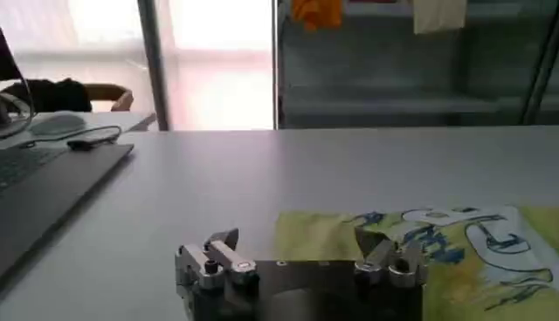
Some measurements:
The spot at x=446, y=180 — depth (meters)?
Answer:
0.40 meters.
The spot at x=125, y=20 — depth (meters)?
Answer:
1.58 meters.
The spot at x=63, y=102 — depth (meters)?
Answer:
1.44 meters.
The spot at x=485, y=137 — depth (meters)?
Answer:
0.58 meters.
